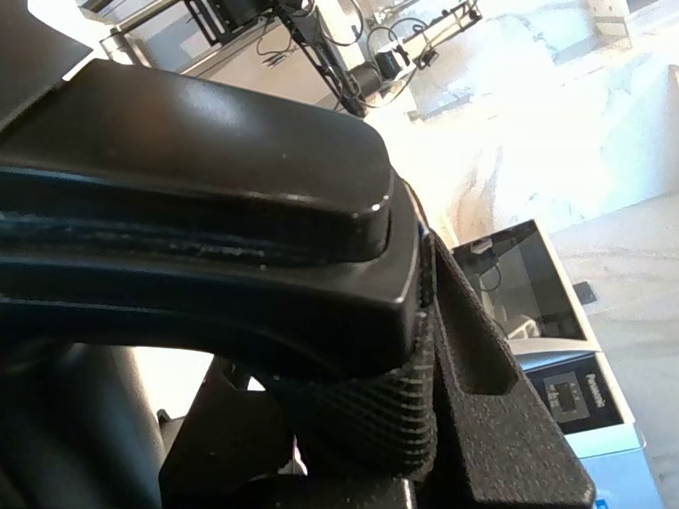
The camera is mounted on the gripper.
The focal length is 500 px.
### How far does the spot at (514, 117) lie from the point of view of this shot? Answer in m. Just the number.
1.39

### Length of the straight line joining the spot at (516, 12) and the spot at (654, 142)? Answer in m. Just the number.
0.70

### need distance the spot at (650, 20) to the spot at (514, 117)
Answer in m. Just the number.
0.61

### How far into the scene is the spot at (650, 20), counting from the camera? Answer in m. Just the number.
1.58

### the camera and the spot at (516, 12) more than 2.7 m apart? Answer yes or no.
No

### In this picture, how far from the camera is the spot at (654, 142)? Answer in m. Just the number.
1.33

### Measure the spot at (291, 21) to the spot at (616, 65), straight line. Answer in m. Just the number.
0.83

### Does the spot at (616, 65) or the spot at (291, 21) sit farther from the camera?
spot at (616, 65)

